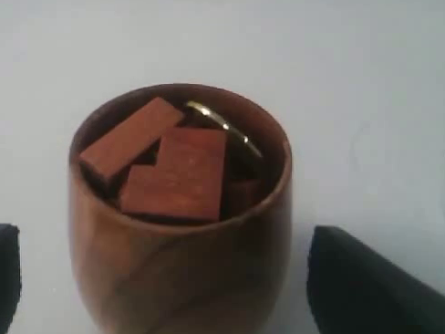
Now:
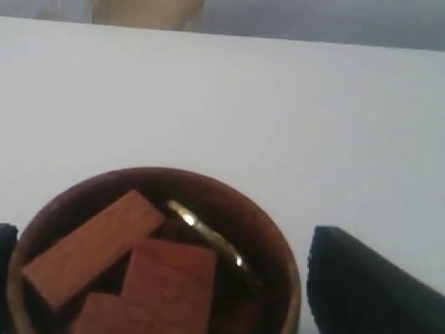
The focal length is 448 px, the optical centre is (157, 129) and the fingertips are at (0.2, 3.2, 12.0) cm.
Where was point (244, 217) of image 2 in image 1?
[248, 114]
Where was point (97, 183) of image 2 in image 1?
[127, 97]
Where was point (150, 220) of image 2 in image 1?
[172, 116]
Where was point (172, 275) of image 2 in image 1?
[192, 150]
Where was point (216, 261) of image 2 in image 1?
[226, 140]
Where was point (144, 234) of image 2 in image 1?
[169, 126]
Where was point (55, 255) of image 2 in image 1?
[102, 143]
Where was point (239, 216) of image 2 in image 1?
[244, 114]
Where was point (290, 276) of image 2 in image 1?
[284, 149]
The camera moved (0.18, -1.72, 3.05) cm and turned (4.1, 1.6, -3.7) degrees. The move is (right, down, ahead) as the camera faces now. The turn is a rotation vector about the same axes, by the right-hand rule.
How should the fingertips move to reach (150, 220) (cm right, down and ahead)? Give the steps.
Match in image 1: (172, 116)
Lens distortion: small
With the camera's turn undone = (172, 116) rotated by (-4.1, -1.6, 3.7) degrees = (159, 149)
Disparity in y = 149 - 220 = -71 px
Pixels from centre = 149 - 129 = 20 px
Depth = (focal length * move down - pixels from centre * move ahead) / disparity = (448 * (-1.72) - 20 * 3.05) / (-71) = (-770.56 - 61) / (-71) = -831.56 / (-71) = 11.7 cm
Right of the camera = (x - centre x) * depth / focal length = (150 - 157) * 11.7 / 448 = -0.2 cm
Down from the camera = (y - centre y) * depth / focal length = (220 - 129) * 11.7 / 448 = 2.4 cm
Offset = (right, down, depth) - fingertips = (-0.2, 2.4, 11.7) - (0.2, 3.2, 12.0) = (-0.4, -0.8, -0.3) cm
Would closing now pinch that exact spot? yes
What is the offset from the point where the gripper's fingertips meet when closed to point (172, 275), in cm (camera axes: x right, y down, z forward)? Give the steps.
Match in image 1: (192, 150)
Lens distortion: small
With the camera's turn undone = (192, 150) rotated by (-4.1, -1.6, 3.7) degrees = (177, 184)
Disparity in y = 184 - 275 = -91 px
Pixels from centre = 184 - 129 = 55 px
Depth = (focal length * move down - pixels from centre * move ahead) / disparity = (448 * (-1.72) - 55 * 3.05) / (-91) = (-770.56 - 167.75) / (-91) = -938.31 / (-91) = 10.3 cm
Right of the camera = (x - centre x) * depth / focal length = (172 - 157) * 10.3 / 448 = 0.3 cm
Down from the camera = (y - centre y) * depth / focal length = (275 - 129) * 10.3 / 448 = 3.4 cm
Offset = (right, down, depth) - fingertips = (0.3, 3.4, 10.3) - (0.2, 3.2, 12.0) = (0.1, 0.2, -1.7) cm
Would closing now pinch that exact spot? yes
